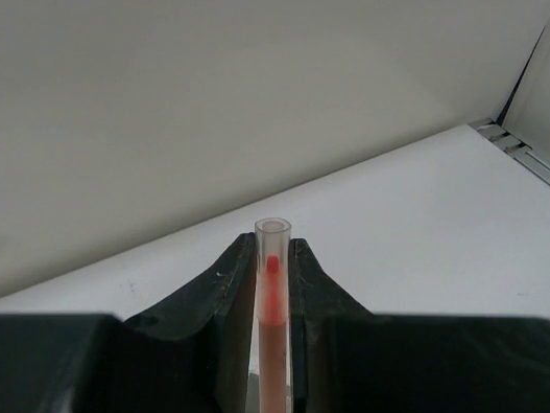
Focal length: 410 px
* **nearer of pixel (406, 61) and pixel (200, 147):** pixel (200, 147)
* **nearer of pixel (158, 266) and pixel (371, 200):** pixel (158, 266)
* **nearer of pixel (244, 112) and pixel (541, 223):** pixel (244, 112)
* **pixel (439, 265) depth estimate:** 44 centimeters
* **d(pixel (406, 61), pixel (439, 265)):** 23 centimeters
